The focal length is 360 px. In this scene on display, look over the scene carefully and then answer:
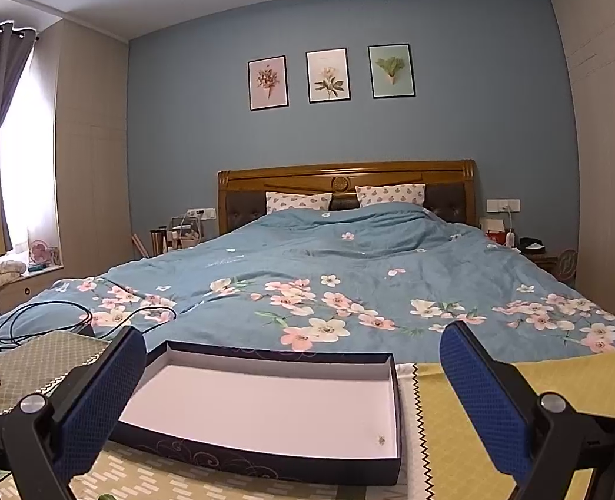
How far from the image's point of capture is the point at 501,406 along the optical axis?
7.0cm

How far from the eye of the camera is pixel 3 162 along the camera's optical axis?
1873mm

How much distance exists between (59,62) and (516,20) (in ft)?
11.219

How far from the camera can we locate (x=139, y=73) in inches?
105.94

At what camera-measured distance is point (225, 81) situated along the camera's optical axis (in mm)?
2528

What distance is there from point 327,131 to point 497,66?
4.423 feet

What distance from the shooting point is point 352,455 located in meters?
0.282

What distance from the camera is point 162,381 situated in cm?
40.6

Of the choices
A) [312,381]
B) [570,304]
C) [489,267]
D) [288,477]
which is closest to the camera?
[288,477]

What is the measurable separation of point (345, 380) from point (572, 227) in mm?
2574

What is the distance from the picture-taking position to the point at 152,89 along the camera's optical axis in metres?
2.683

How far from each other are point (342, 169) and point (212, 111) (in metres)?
1.132

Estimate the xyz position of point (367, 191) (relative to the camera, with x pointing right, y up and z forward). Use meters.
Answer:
(0.380, 0.364, 2.242)

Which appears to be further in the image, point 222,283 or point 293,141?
point 293,141

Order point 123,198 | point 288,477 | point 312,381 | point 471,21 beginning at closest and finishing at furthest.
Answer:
point 288,477
point 312,381
point 471,21
point 123,198

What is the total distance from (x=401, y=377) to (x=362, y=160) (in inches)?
85.08

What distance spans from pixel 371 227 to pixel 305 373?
63.50 inches

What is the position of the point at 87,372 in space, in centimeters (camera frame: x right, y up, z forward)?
(-5.5, -3.2, 7.6)

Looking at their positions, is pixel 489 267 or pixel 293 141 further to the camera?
pixel 293 141

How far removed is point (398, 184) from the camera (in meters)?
2.260

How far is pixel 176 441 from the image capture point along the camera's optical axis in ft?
0.861

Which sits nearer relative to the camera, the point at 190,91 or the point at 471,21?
the point at 471,21

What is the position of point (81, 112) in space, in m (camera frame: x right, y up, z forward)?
(-1.741, 1.045, 2.247)
